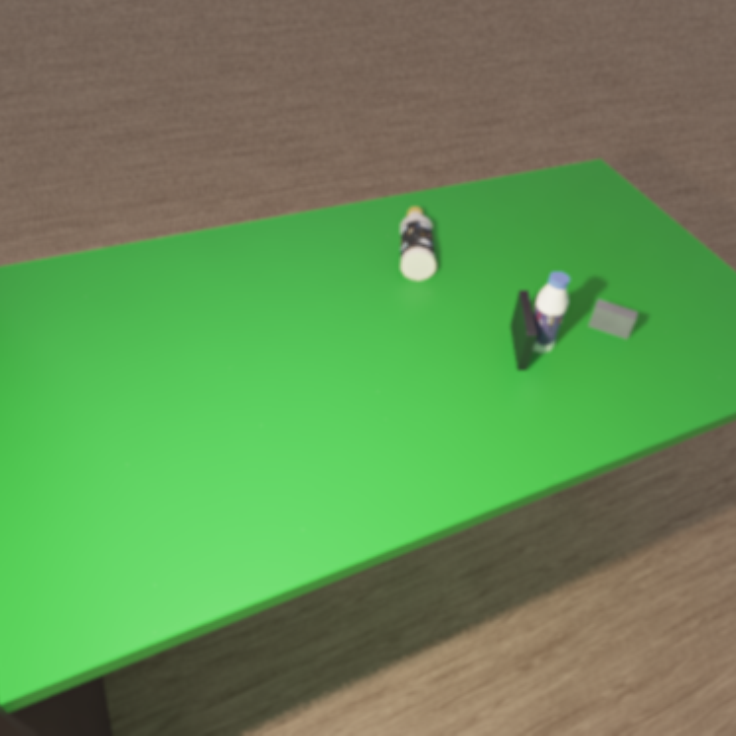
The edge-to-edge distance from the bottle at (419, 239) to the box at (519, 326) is 17.3 cm.
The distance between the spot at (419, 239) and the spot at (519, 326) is 26.6 cm.
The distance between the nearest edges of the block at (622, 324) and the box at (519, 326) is 12.9 cm.
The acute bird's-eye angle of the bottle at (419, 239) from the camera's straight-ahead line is 2 degrees.
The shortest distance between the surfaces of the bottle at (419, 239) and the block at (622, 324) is 29.4 cm.
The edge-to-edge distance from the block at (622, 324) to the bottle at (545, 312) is 8.4 cm.
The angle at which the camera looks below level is 47 degrees.
